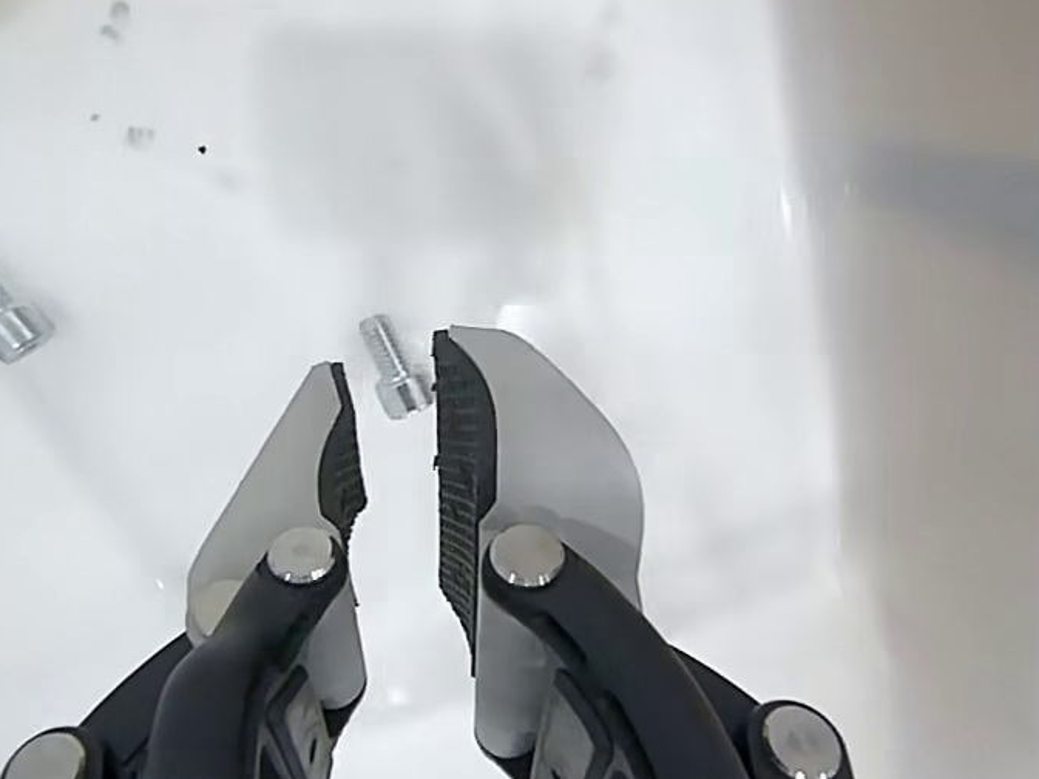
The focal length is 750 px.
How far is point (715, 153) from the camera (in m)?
0.155
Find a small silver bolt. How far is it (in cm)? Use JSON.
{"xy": [394, 370], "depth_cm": 17.0}
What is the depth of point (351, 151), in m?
0.148
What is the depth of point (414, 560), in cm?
19.4
